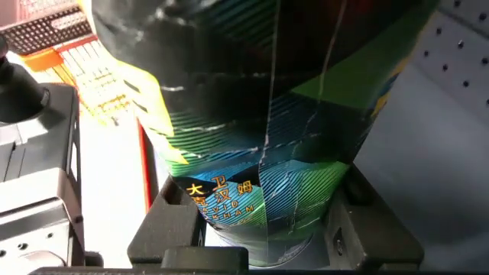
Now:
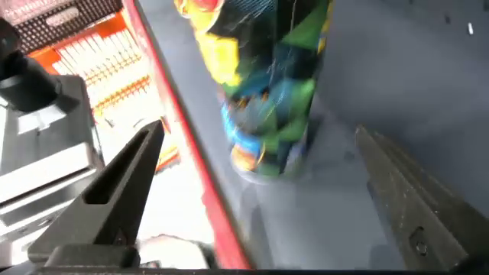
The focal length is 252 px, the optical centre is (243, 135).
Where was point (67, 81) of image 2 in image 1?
[58, 92]
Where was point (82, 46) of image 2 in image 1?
[87, 50]
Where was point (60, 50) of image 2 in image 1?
[64, 53]
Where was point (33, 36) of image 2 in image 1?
[36, 37]
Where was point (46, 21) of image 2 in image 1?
[51, 23]
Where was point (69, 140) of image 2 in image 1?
[44, 161]
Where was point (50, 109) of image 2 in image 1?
[32, 123]
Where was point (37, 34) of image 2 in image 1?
[40, 35]
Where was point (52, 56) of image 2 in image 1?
[54, 58]
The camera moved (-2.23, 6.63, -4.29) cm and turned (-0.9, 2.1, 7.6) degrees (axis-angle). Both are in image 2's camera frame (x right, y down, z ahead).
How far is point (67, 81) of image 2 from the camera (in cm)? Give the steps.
Match in image 1: (58, 92)
Lens distortion: small
Corrected for the turn = (58, 92) rotated by (0.9, -2.1, -7.6) degrees = (38, 113)
Shift in y = 113 - 81 = 32 px
Pixels from centre = 113 - 135 = -22 px
Depth = (focal length × move down - pixels from centre × move ahead) / shift = (252 × 6.63 - (-22) × (-4.29)) / 32 = (1670.76 - 94.38) / 32 = 1576.38 / 32 = 49.3 cm
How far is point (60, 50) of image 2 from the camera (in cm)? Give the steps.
Match in image 1: (64, 53)
Lens distortion: small
Corrected for the turn = (64, 53) rotated by (0.9, -2.1, -7.6) degrees = (39, 72)
Shift in y = 72 - 50 = 22 px
Pixels from centre = 72 - 135 = -63 px
Depth = (focal length × move down - pixels from centre × move ahead) / shift = (252 × 6.63 - (-63) × (-4.29)) / 22 = (1670.76 - 270.27) / 22 = 1400.49 / 22 = 63.7 cm
